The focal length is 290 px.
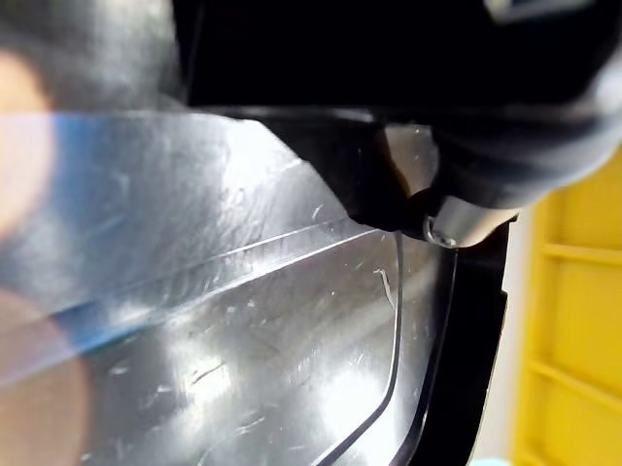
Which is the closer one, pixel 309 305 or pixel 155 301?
pixel 155 301

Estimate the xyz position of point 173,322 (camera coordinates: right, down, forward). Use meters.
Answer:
(-0.034, 0.019, 0.068)

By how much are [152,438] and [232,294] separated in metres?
0.037

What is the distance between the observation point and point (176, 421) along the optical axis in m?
0.072

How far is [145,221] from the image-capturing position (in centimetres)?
6.0

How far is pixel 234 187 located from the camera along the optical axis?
7.2 centimetres

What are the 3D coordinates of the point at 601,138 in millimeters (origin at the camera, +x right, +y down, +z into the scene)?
(46, -17, 48)

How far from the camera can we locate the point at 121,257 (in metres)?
0.058

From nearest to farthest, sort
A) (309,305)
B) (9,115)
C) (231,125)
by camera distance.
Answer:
(9,115) → (231,125) → (309,305)

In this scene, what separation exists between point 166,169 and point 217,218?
0.015 metres

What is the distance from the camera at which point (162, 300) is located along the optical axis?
2.56 inches

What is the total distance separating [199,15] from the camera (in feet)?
0.198

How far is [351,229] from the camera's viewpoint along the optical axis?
10.6 centimetres

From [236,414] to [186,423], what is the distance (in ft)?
0.050

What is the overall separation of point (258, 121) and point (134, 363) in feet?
0.201

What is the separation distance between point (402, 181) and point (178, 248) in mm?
88

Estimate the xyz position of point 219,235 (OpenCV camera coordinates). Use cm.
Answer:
(-2.4, -0.1, 7.1)

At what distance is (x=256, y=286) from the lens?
3.23 inches

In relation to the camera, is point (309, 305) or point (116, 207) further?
point (309, 305)

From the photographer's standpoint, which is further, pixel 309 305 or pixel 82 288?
pixel 309 305

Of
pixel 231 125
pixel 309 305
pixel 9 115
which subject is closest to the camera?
pixel 9 115

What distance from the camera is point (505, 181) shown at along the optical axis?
6.3cm

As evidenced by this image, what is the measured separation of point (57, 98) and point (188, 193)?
0.025 metres
